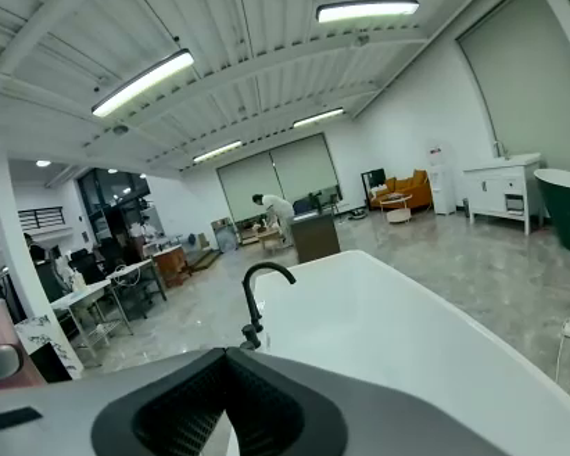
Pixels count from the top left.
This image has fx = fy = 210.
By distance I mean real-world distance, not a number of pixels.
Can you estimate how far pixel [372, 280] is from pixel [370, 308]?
roughly 0.175 m
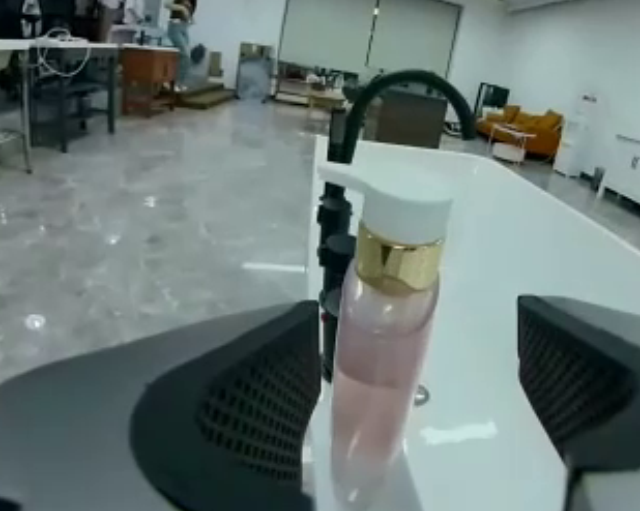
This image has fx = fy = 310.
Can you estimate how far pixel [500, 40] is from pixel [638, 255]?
roughly 5.637 m
